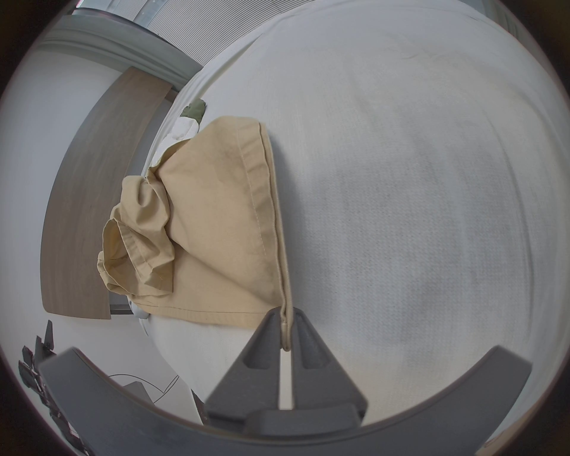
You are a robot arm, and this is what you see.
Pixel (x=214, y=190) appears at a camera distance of 124 millimetres.
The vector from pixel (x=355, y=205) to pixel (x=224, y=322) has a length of 152 millimetres.
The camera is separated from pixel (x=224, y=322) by 128 millimetres.
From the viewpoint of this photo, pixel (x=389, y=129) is 87 millimetres away.
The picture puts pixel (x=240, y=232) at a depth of 105 millimetres.
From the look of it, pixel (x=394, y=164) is 84 millimetres from the camera.
